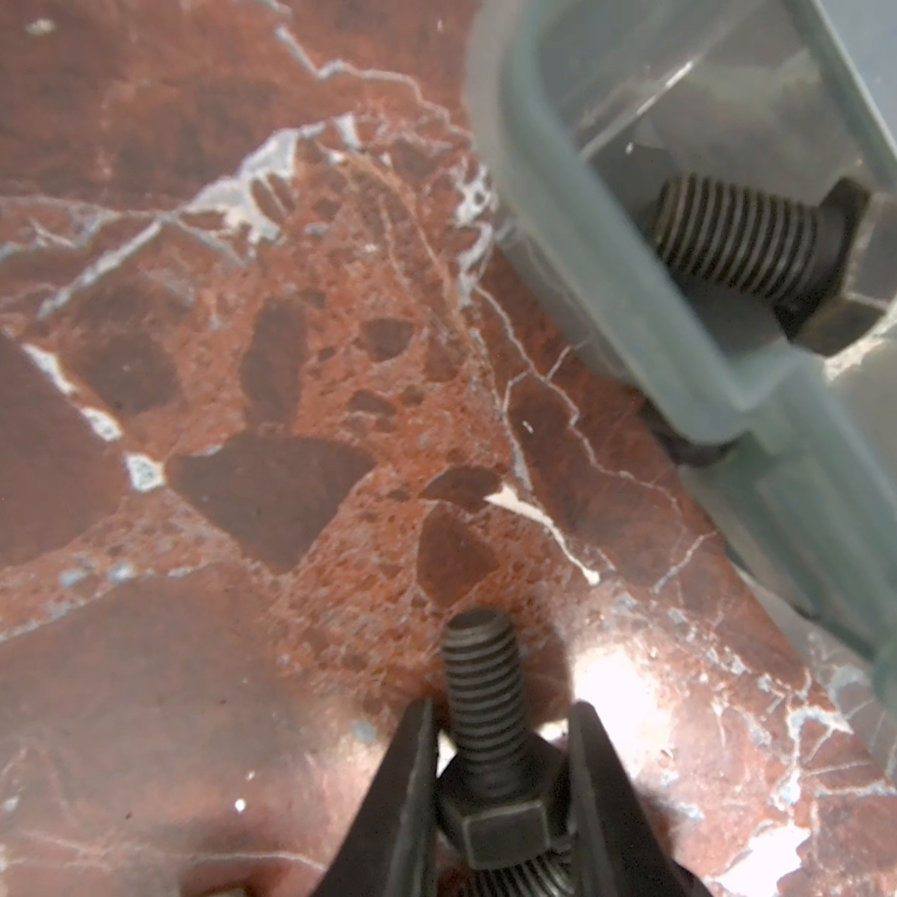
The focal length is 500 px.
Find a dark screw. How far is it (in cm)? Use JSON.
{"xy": [483, 680], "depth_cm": 8.7}
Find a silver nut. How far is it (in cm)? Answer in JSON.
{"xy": [503, 833], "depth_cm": 8.2}
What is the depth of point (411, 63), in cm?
7.9
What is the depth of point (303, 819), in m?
0.10
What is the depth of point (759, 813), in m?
0.11
